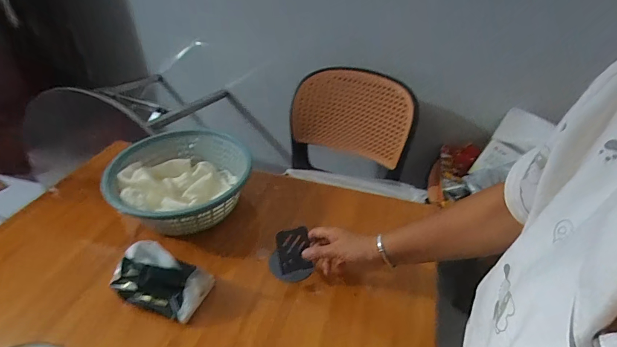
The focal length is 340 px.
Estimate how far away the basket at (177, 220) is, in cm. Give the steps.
Opposite edges: (100, 181), (246, 181)
Actual span ≈ 32.4 cm
Span in pixels = 246 - 100 = 146 px
Distance = focal length × actual span / span in pixels = 340 × 32.4 / 146 = 75.5 cm
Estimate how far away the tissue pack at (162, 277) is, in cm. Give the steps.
Opposite edges: (121, 259), (199, 306)
Actual span ≈ 15.4 cm
Span in pixels = √((199 - 121)² + (306 - 259)²) = 91 px
Distance = focal length × actual span / span in pixels = 340 × 15.4 / 91 = 57.5 cm
